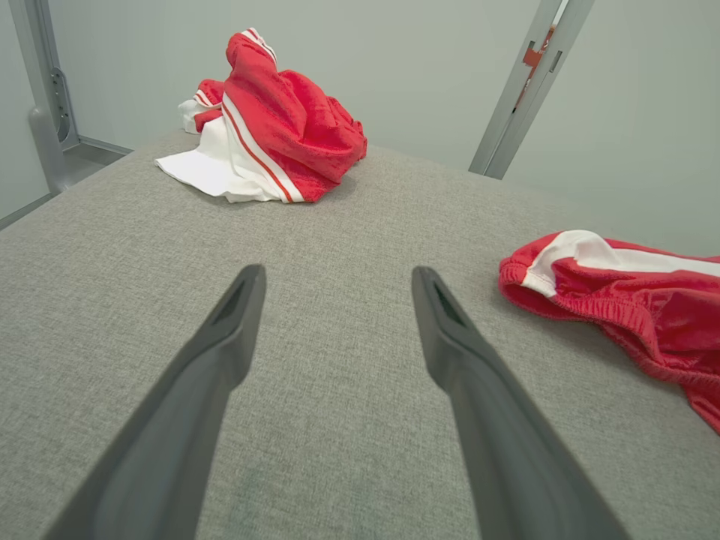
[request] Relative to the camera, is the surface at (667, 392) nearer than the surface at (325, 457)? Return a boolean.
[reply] False
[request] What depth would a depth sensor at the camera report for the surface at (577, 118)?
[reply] 69 cm
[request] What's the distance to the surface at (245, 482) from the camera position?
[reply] 16 cm
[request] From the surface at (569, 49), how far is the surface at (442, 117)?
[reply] 23 cm
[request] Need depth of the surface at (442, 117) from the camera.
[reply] 72 cm
